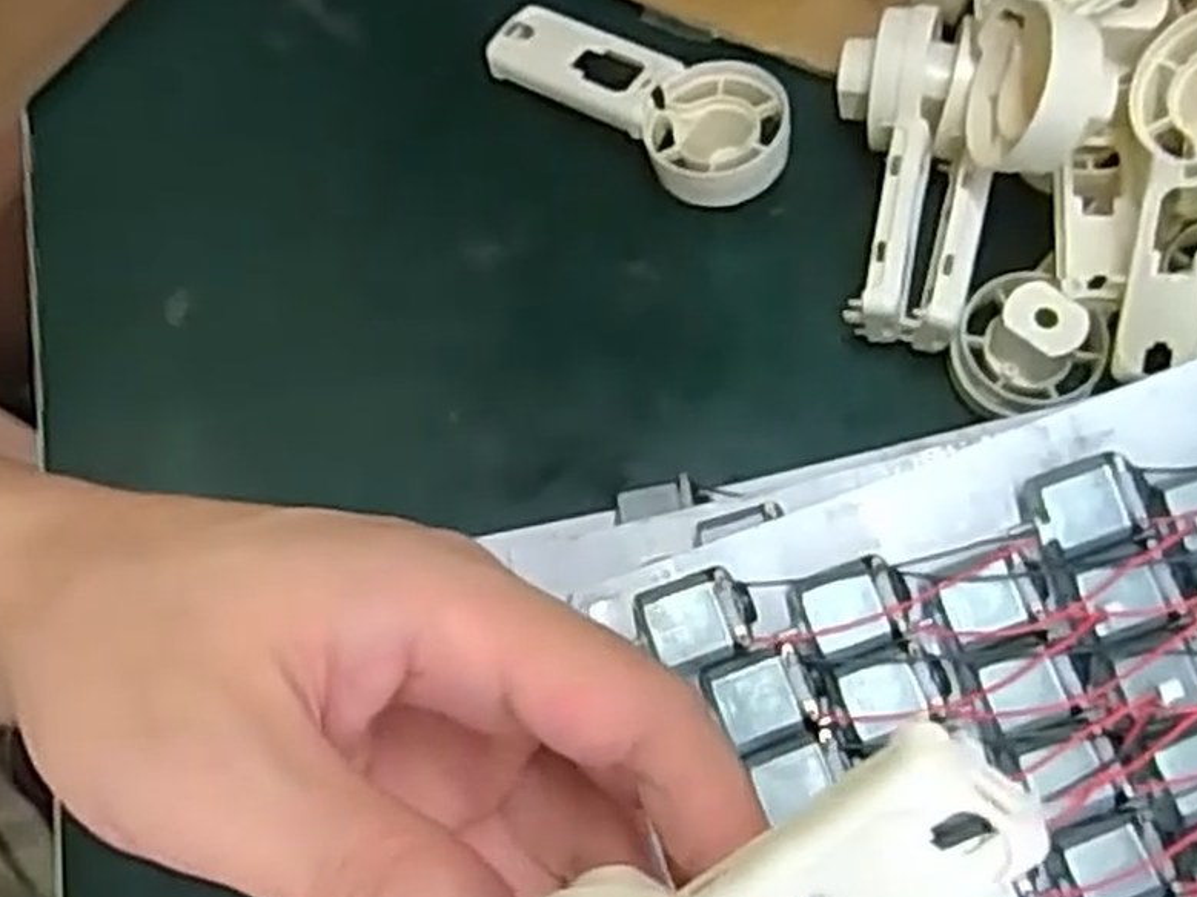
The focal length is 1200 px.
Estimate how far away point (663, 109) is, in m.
0.331
